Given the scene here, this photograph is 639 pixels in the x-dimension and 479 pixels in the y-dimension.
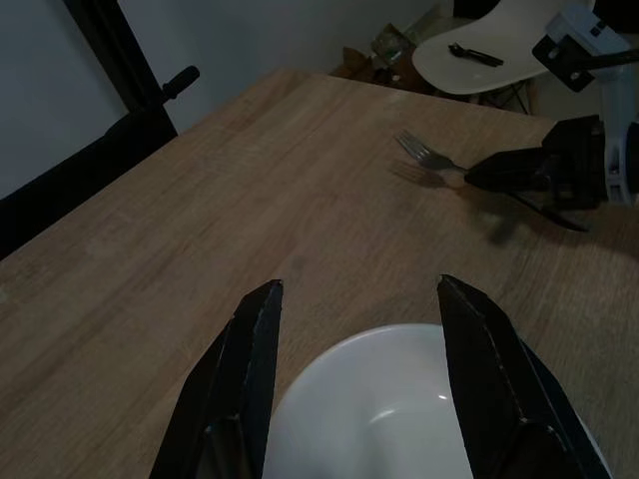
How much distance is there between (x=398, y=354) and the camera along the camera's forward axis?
0.818ft

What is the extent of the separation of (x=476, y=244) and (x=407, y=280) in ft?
0.22

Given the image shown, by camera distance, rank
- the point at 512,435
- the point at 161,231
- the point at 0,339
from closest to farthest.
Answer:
the point at 512,435, the point at 0,339, the point at 161,231

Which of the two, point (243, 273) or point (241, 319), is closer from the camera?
point (241, 319)

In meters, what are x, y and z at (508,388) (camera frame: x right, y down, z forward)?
(0.031, 0.025, 0.068)

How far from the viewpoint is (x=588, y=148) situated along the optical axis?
0.28 metres

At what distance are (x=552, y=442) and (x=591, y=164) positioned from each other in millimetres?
275

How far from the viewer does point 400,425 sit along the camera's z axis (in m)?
0.24

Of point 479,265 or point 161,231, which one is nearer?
point 479,265

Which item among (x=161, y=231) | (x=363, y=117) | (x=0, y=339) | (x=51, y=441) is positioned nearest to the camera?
(x=51, y=441)

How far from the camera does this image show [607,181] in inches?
10.67

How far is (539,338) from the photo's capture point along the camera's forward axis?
26.7 cm

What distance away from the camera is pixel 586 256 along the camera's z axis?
0.30 meters

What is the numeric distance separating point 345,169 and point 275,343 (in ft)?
1.12

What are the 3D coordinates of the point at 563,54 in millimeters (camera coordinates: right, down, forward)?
(151, -115, 253)

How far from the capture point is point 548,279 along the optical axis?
296mm

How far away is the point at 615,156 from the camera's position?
26.3 cm

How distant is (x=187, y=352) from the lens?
0.969 feet

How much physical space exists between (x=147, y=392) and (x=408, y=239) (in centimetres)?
22.9

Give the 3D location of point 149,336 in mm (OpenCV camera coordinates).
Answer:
(-132, 75, 308)

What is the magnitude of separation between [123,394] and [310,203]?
219 millimetres

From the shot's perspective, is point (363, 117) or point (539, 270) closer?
point (539, 270)

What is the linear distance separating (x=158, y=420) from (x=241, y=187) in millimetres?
233
